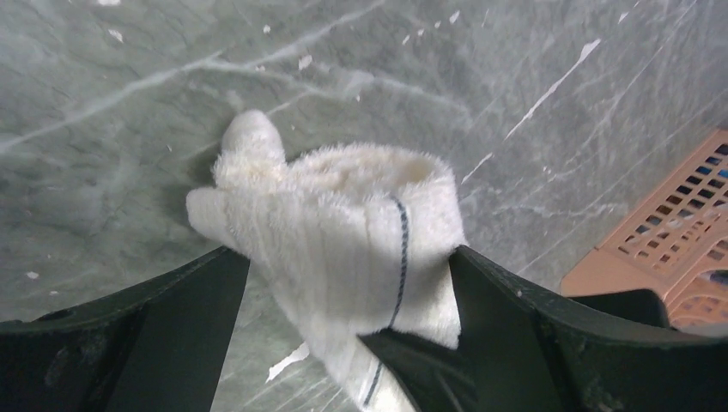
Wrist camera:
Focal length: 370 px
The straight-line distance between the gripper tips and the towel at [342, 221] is 25 millimetres.
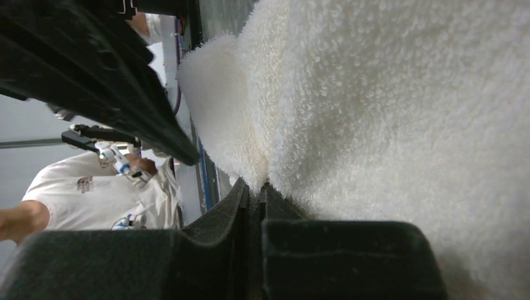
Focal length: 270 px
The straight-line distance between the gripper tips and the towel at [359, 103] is 81 millimetres.
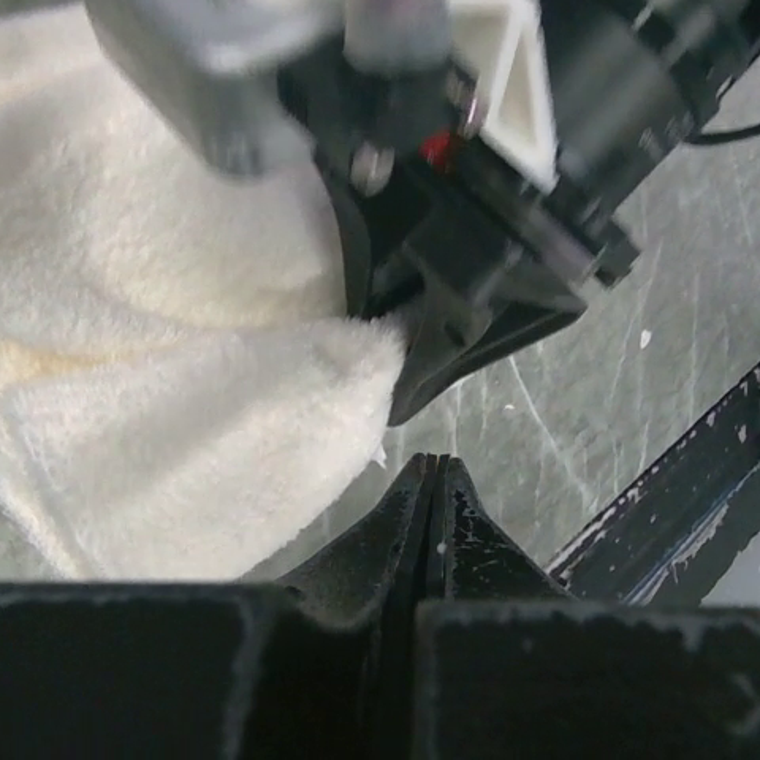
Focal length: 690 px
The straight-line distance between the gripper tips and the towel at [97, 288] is 113 millimetres.
